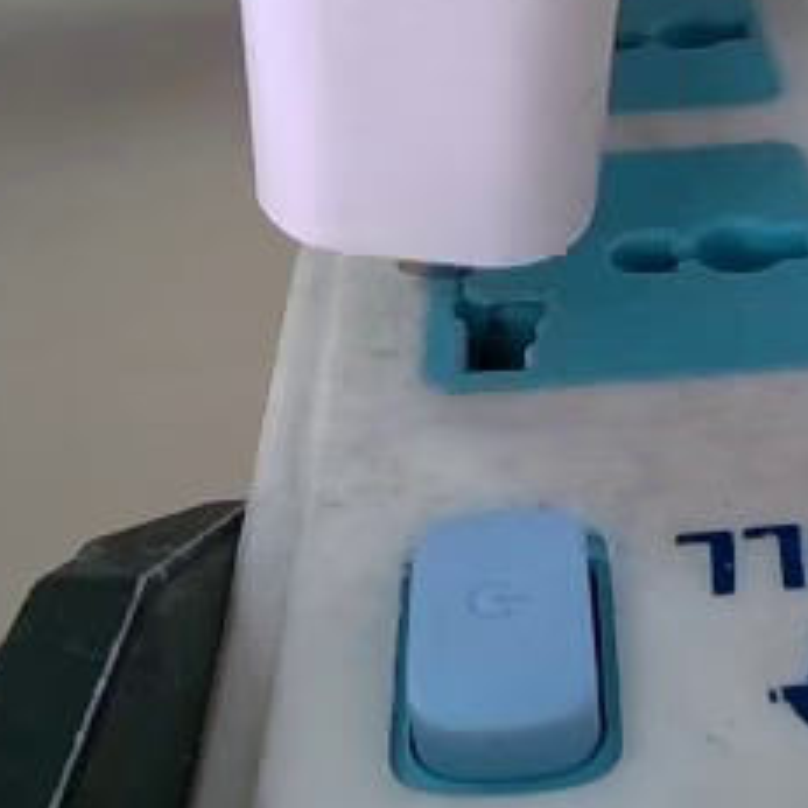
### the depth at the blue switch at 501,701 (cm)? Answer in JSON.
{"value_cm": 7.3}

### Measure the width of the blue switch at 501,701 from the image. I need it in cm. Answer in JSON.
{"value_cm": 1.1}

